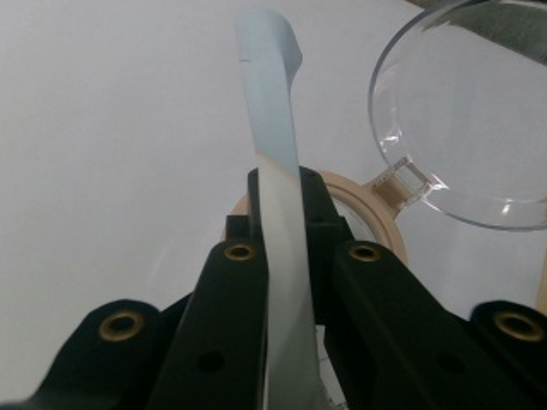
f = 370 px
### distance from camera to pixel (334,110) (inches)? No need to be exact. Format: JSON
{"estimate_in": 11}

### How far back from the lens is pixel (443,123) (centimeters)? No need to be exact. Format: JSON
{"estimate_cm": 30}

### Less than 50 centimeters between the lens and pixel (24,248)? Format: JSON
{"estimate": true}

